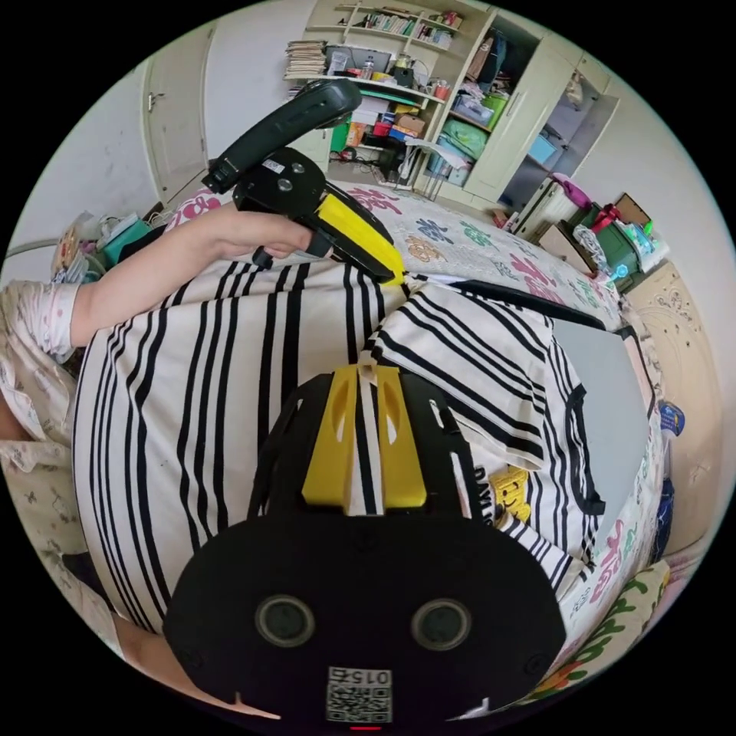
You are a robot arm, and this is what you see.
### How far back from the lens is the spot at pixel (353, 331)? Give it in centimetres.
Roughly 27.5cm.

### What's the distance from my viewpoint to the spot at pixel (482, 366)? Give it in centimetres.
Roughly 29.1cm.

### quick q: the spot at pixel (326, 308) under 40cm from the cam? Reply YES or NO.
YES.

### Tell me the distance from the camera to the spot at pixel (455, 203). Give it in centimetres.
Roughly 226.2cm.

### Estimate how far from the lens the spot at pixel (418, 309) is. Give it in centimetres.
Roughly 29.2cm.

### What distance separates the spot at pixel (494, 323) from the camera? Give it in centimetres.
Roughly 33.0cm.

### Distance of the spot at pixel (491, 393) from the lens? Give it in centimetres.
Roughly 27.4cm.

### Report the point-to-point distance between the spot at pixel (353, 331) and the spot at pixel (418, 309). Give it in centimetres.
Roughly 9.9cm.

